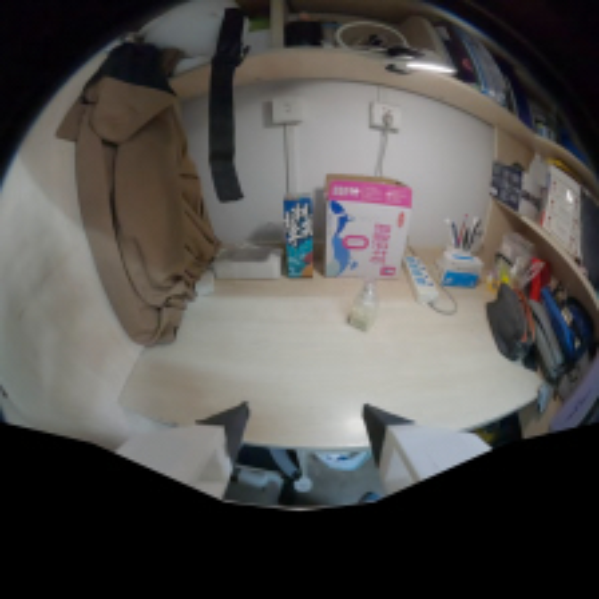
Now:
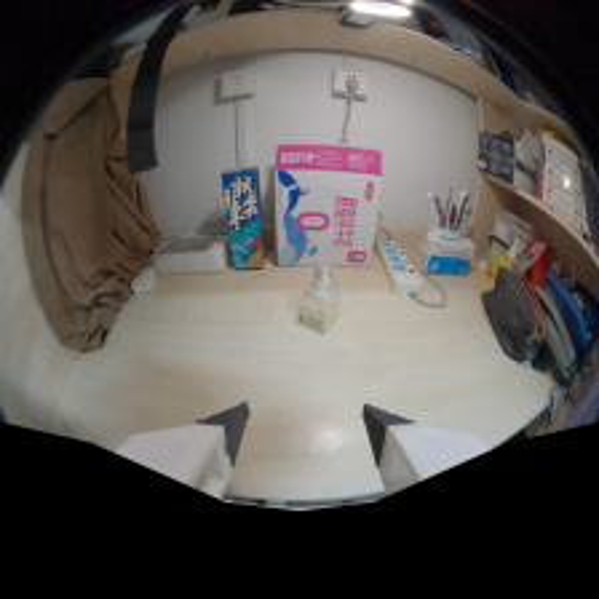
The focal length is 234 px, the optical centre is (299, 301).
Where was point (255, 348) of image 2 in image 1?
[316, 342]
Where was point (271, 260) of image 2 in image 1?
[318, 271]
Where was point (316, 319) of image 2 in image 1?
[361, 321]
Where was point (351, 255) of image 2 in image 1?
[384, 270]
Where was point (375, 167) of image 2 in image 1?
[407, 201]
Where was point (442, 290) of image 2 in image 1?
[454, 300]
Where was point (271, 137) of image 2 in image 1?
[317, 163]
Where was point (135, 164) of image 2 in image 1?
[221, 193]
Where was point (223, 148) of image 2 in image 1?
[274, 169]
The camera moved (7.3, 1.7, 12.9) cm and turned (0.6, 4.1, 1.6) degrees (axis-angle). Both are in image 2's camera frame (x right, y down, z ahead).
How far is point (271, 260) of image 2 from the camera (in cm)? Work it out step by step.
In image 1: (318, 271)
Lens distortion: small
Without the rotation = (318, 271) rotated by (-0.6, -4.1, -1.6) degrees = (300, 273)
Parallax in x = 300 - 271 = 29 px
Pixels from centre = 300 - 299 = 1 px
Depth = (focal length * move right - pixels from centre * move ahead) / parallax = (234 * 7.3 - 1 * 12.9) / 29 = (1708.2 - 12.9) / 29 = 1695.3 / 29 = 58.5 cm
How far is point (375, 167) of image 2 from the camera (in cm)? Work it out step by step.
In image 1: (407, 201)
Lens distortion: too large to triangulate
Estimated depth ≈ 39.7 cm
